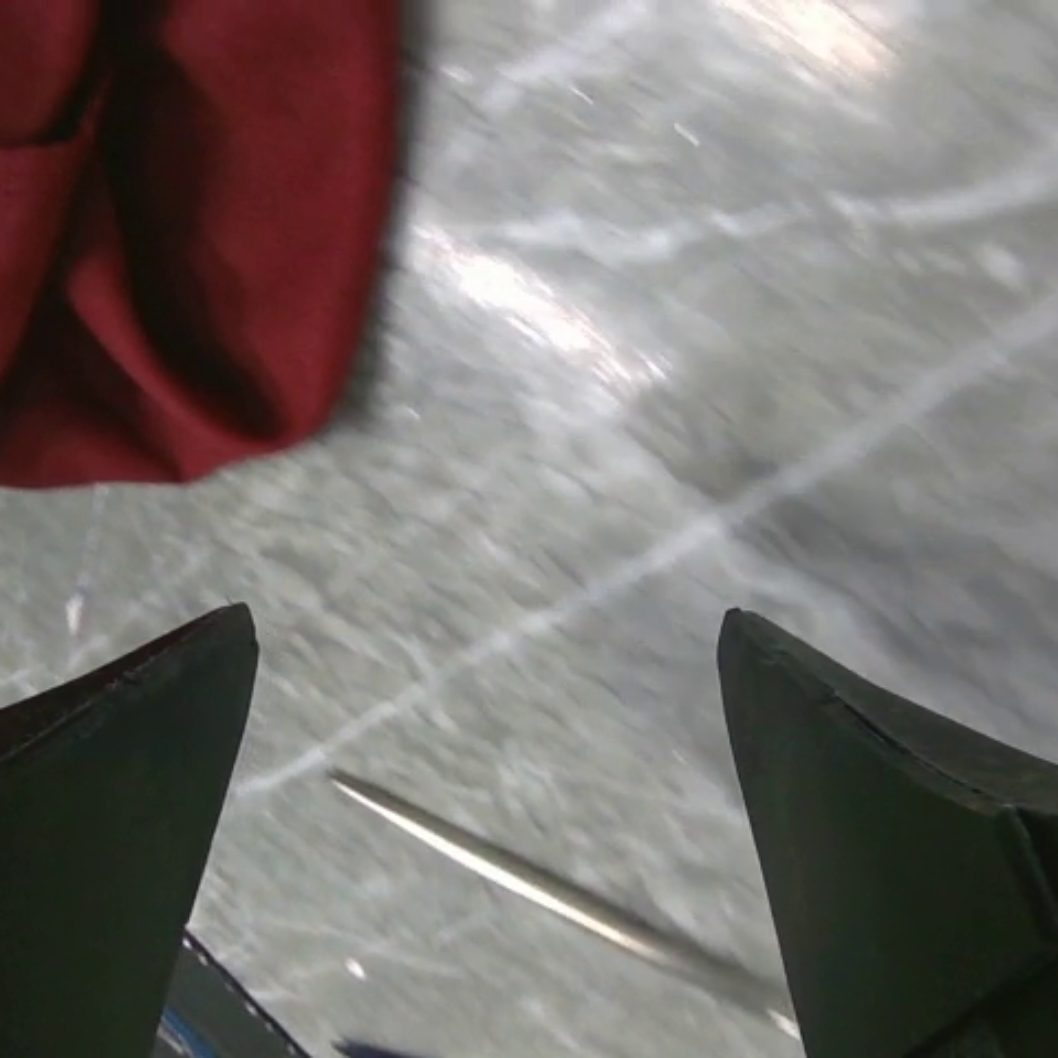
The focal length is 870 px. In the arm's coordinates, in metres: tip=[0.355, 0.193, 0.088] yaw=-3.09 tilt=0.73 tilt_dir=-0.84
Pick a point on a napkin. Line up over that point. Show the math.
Napkin: pixel (124, 245)
Going straight down, the gripper lands at: (642, 514)
Gap right in the picture ≈ -0.151 m
Gap up in the picture ≈ 0.062 m
Picture right, in the arm's axes = (cos(yaw), sin(yaw)) = (cos(-3.09), sin(-3.09)) = (-0.999, -0.052)
Picture up, in the arm's axes = (-sin(yaw), cos(yaw)) = (0.052, -0.999)
Move = gap right × picture right + gap up × picture up = -0.151 × (-0.999, -0.052) + 0.062 × (0.052, -0.999) = (0.154, -0.054) m
Goal = tip + move = (0.355, 0.193) + (0.154, -0.054) = (0.509, 0.139) m
Length of the move = √(0.154² + (-0.054)²) = 0.163 m
Lined up already (within 0.02 m)? 0.163 ≥ 0.02, so no
